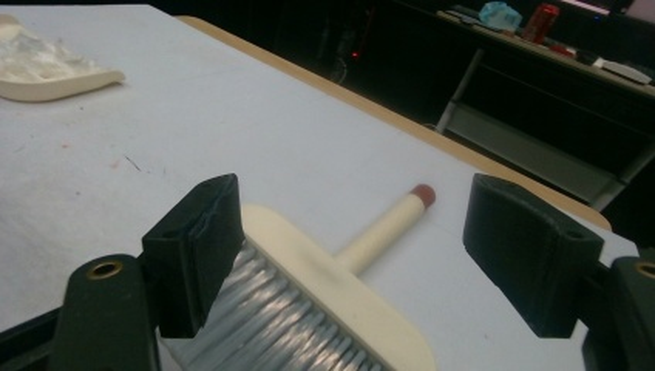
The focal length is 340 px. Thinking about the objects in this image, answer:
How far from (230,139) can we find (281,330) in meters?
0.207

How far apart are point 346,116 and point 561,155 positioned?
146.4cm

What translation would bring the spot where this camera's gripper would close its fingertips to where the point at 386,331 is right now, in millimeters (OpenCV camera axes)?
(24, 73, 70)

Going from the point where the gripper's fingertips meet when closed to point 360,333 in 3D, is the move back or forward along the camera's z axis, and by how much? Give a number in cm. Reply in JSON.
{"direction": "forward", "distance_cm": 6.5}

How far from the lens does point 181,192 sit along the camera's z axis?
0.834 feet

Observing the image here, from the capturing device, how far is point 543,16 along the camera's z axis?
105.5 centimetres

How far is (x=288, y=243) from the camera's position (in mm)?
212

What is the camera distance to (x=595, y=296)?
6.5 centimetres

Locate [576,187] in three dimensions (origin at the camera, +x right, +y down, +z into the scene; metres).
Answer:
(1.134, 0.012, 1.511)

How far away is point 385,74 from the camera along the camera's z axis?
74.23 inches

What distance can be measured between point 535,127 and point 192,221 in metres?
1.737

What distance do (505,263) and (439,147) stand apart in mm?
415

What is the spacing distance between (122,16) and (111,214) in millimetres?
444

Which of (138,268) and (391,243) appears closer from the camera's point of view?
(138,268)

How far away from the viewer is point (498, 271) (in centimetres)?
8.7

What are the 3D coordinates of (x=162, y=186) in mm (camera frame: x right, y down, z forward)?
(-125, 1, 255)

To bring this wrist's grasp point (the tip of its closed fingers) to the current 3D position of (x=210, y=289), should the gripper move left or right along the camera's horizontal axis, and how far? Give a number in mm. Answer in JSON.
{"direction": "left", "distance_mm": 36}

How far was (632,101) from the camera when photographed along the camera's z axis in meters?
0.938

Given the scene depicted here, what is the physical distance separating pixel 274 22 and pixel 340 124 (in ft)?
4.030

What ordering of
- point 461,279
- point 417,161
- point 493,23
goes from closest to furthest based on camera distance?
1. point 461,279
2. point 417,161
3. point 493,23

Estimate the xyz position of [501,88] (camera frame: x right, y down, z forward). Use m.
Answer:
(0.776, -0.428, 1.486)

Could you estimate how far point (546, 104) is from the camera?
143.3 centimetres

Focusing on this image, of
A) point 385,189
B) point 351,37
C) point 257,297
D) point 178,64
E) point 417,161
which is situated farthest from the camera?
point 351,37

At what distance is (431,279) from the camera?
0.255m

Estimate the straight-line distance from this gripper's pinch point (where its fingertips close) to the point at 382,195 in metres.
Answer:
0.215

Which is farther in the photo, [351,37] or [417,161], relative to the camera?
[351,37]

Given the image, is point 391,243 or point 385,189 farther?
point 385,189
